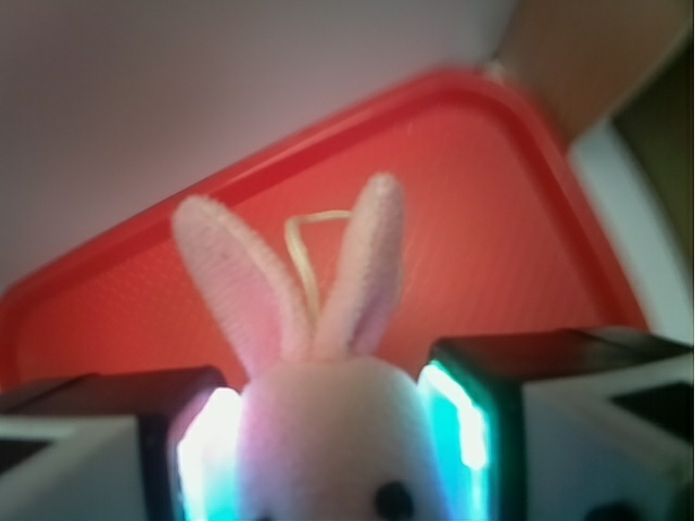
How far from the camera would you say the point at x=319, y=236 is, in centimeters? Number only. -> 23.0
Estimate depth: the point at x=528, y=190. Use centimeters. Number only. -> 21.4
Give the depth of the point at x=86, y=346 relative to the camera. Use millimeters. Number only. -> 245
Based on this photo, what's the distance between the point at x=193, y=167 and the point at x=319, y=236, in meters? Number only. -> 0.094
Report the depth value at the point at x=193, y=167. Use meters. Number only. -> 0.232
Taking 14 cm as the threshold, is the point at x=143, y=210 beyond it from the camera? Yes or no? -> Yes
